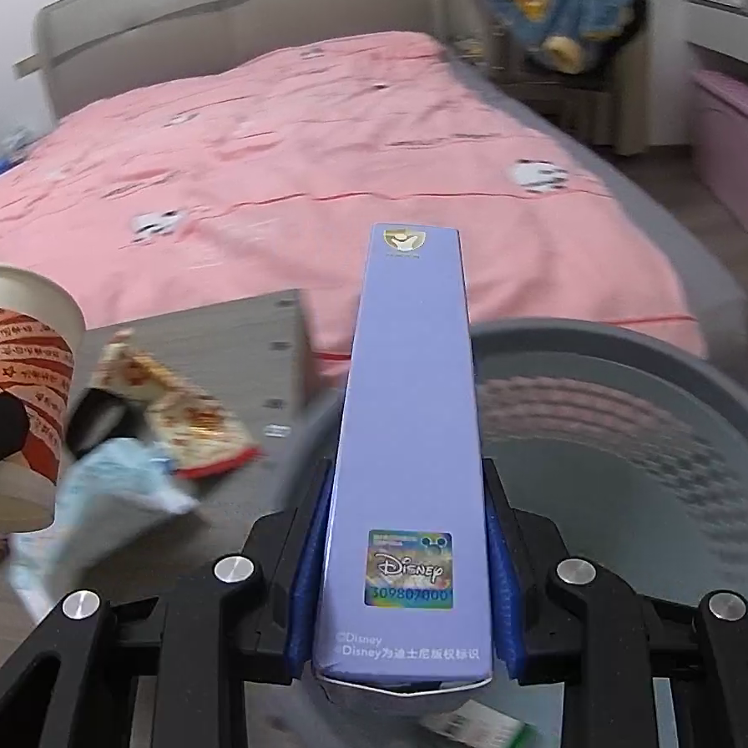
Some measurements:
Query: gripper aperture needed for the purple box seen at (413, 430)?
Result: About 3.1 cm.
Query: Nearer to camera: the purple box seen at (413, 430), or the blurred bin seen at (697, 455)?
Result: The purple box.
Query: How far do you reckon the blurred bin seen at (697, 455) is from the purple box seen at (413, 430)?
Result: About 22.6 cm.
